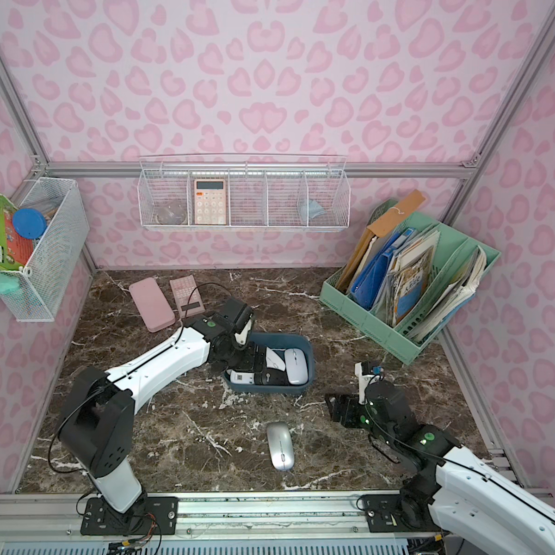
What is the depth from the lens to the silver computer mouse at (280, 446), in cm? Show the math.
Edge pixels: (277, 421), (283, 471)
Physical size ~ 11.6 cm
Size in pixels = sqrt((283 - 277)**2 + (471 - 421)**2) = 50 px
Focal length ~ 350 px
Distance from the camera = focal length * physical size / size in pixels = 350 * 11.6 / 50 = 81.2 cm
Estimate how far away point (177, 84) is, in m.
0.834
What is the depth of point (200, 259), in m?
1.255
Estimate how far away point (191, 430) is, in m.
0.869
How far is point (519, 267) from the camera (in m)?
0.860
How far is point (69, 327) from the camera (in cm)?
112.7
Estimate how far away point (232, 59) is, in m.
0.792
